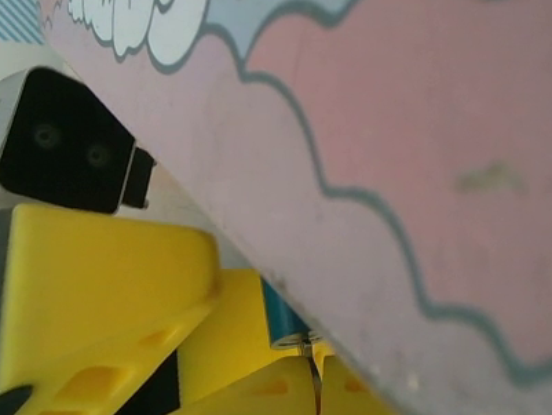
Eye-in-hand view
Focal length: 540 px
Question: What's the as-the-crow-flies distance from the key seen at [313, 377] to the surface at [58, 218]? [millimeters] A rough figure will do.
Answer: About 54 mm

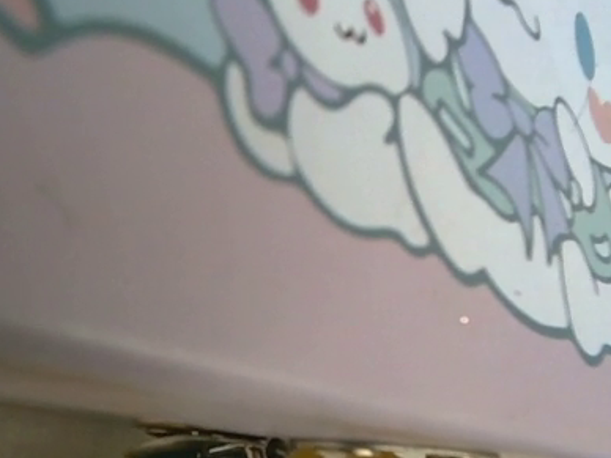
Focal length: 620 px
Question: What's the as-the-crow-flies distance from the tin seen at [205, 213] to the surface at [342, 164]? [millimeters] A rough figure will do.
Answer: About 12 mm

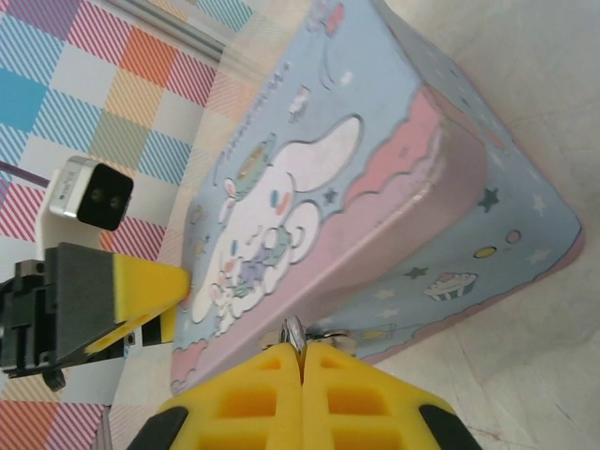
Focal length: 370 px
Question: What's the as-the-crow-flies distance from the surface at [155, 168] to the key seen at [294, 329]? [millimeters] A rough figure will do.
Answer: About 689 mm

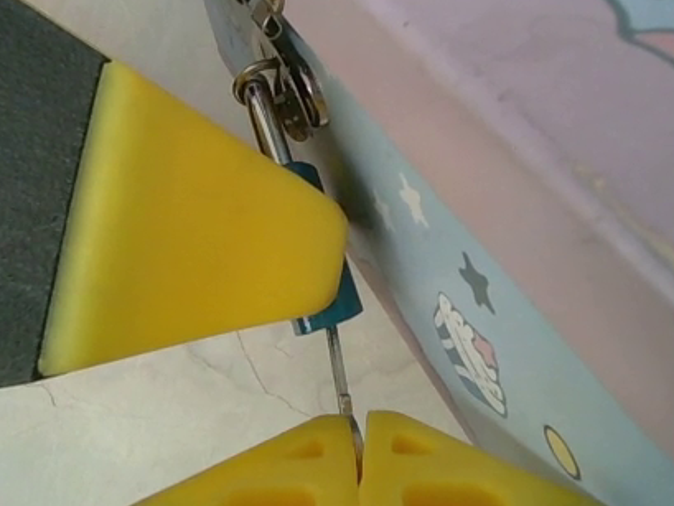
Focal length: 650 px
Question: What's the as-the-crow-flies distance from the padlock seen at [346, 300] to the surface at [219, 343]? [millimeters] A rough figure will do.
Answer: About 118 mm

